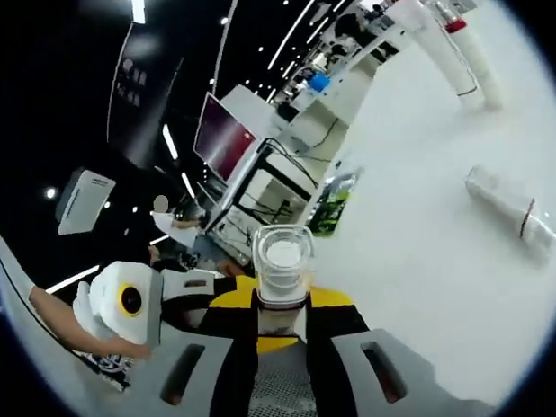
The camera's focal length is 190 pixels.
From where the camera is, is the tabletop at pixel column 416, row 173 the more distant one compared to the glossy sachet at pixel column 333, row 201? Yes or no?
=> No.
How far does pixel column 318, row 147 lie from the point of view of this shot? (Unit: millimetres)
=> 3547 mm.
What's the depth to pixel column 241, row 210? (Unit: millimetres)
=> 1569 mm.
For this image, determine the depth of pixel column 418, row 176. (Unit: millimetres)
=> 205 mm.
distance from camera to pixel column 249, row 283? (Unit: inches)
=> 6.1 in.
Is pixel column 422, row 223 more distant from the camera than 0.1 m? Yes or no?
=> Yes.
